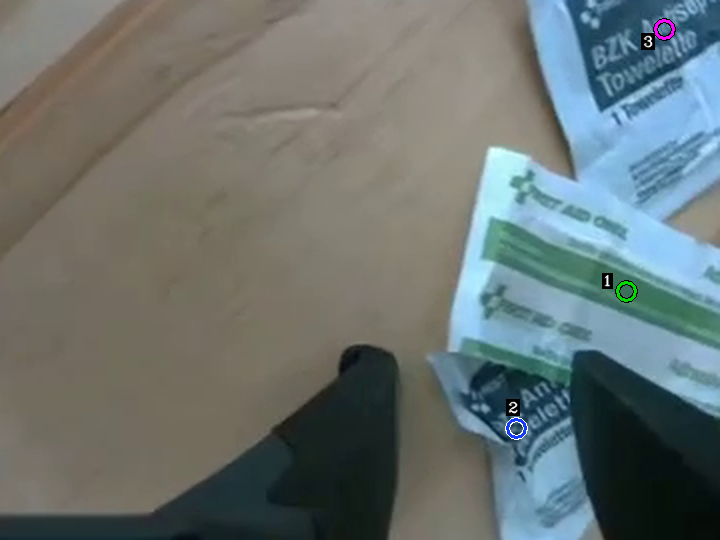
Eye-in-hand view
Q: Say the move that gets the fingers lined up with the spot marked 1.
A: right: 2.6 centimetres, up: 1.1 centimetres
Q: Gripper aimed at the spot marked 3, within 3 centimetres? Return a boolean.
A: false
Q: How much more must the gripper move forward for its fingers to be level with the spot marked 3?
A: ~1.8 centimetres
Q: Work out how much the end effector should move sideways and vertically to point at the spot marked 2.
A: right: 0.5 centimetres, down: 1.1 centimetres
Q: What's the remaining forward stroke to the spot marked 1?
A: ~1.4 centimetres
